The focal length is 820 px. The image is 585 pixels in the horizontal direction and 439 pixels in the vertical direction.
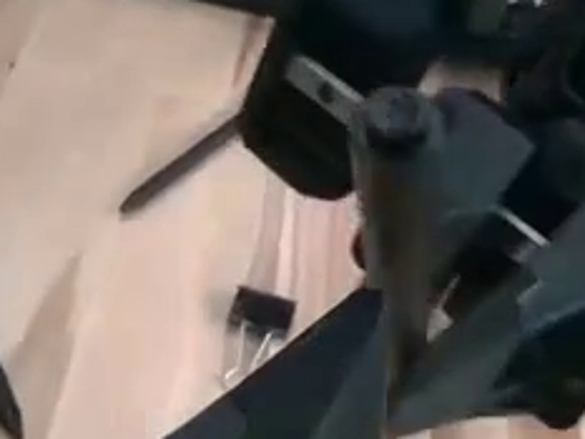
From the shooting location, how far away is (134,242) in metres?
0.465

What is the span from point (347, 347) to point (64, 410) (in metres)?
0.340

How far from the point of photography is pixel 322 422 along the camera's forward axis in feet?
0.231

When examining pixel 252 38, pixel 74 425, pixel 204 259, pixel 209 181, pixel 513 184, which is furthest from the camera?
pixel 252 38

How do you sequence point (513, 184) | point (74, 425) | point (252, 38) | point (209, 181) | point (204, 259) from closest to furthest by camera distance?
point (513, 184)
point (74, 425)
point (204, 259)
point (209, 181)
point (252, 38)

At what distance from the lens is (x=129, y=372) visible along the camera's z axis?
41.6cm

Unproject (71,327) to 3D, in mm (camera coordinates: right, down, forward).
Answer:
(-105, 52, 427)

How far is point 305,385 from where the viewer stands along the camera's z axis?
0.254 ft

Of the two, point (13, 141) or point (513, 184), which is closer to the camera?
point (513, 184)

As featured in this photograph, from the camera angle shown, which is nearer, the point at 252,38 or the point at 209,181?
the point at 209,181

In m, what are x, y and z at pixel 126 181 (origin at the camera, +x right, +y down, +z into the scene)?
(-0.091, -0.022, 0.490)

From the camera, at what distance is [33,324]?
424 mm

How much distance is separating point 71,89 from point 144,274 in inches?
5.68

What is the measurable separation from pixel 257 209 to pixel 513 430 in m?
0.194

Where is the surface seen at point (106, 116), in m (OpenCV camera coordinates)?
(-0.109, -0.063, 0.520)

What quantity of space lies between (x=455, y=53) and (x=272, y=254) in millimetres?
240

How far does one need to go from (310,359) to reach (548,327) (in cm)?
9.9

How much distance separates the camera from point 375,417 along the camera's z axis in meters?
0.093

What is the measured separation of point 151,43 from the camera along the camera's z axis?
0.569 m

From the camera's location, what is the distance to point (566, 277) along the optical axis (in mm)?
174

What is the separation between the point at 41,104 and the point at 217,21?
0.144m

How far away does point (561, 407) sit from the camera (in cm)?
18.1
